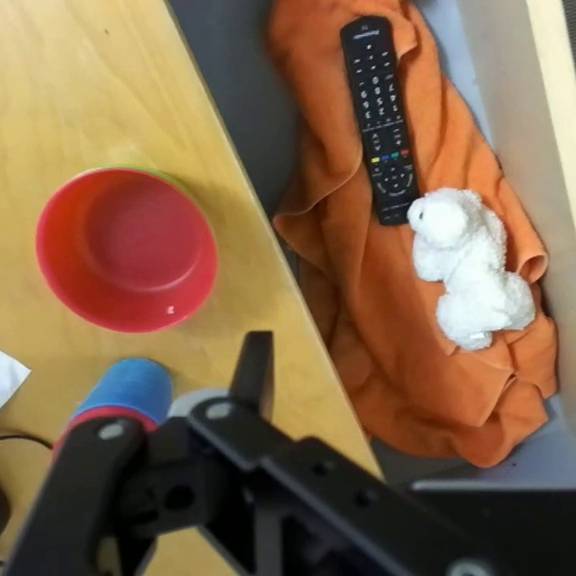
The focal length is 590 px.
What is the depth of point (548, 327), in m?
0.679
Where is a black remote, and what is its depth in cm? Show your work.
Position in the image: (380, 121)
Endpoints: (357, 124), (405, 116)
Apparent span = √((405 - 357)² + (124 - 116)²) = 49 px
Actual span ≈ 5.1 cm
Depth = focal length × actual span / apparent span = 590 × 5.1 / 49 = 61.4 cm
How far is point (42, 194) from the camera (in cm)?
42.5
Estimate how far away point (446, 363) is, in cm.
71.2
